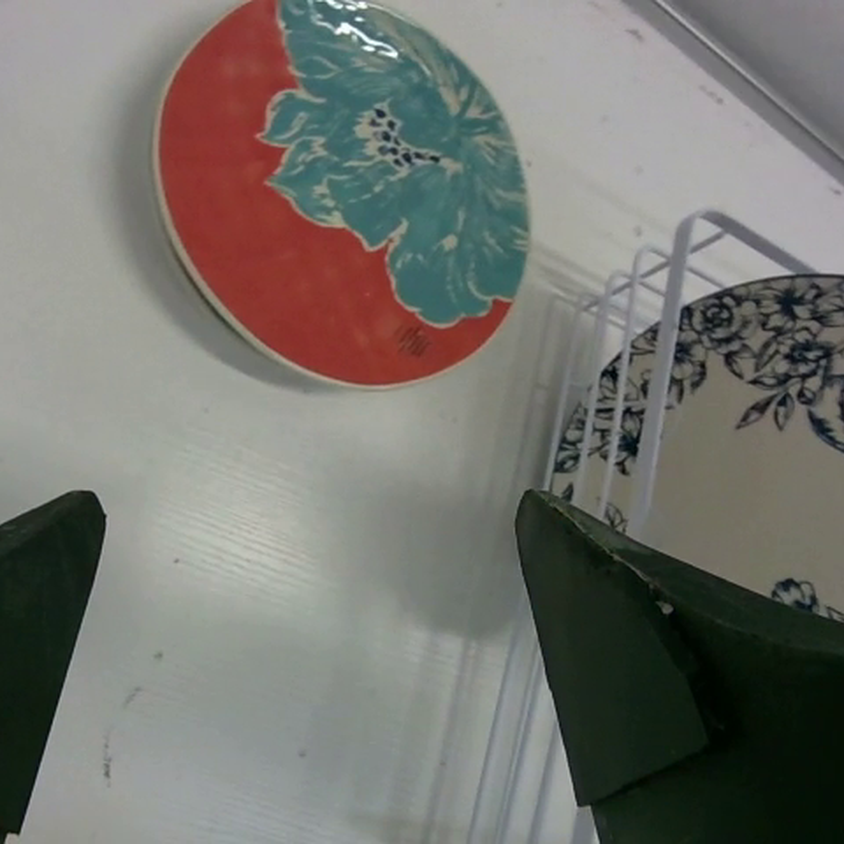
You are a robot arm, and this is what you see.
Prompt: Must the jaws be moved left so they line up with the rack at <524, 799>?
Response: No.

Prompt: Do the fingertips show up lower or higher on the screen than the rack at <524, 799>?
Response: Higher.

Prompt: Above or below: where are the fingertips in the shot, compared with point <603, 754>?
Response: Above.

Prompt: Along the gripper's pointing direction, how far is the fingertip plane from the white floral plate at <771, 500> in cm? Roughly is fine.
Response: About 9 centimeters.

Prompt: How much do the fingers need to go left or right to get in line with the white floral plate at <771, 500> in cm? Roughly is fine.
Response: Right by 21 centimeters.

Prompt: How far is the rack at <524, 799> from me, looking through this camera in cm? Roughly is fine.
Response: About 40 centimeters.

